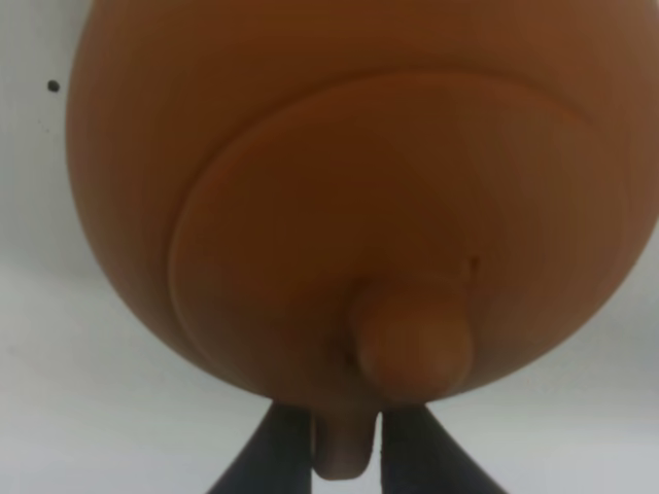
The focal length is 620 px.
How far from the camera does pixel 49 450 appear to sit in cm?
22.2

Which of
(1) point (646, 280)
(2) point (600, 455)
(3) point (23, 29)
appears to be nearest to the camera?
(3) point (23, 29)

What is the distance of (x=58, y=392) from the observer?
201mm

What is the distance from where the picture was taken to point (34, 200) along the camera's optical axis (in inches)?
6.06

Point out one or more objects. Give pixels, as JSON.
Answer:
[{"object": "brown teapot", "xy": [359, 184]}, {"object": "lid knob", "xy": [411, 350]}]

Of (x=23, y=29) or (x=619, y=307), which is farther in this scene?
(x=619, y=307)

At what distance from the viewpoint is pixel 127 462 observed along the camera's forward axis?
0.753ft

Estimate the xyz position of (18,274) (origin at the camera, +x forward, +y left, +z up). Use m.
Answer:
(0.168, 0.082, -0.008)

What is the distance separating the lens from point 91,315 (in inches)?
7.09

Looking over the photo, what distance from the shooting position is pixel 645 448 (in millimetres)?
251

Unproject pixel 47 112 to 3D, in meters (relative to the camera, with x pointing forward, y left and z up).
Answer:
(0.139, 0.062, 0.029)

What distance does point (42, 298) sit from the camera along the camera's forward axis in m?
0.174

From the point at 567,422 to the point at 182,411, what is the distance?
0.461ft

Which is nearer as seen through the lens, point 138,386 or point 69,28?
point 69,28

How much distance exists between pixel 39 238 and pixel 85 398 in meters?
0.067

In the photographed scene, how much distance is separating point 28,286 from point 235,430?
8.9 centimetres

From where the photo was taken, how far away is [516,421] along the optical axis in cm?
23.3

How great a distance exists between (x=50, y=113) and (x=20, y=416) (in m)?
0.117
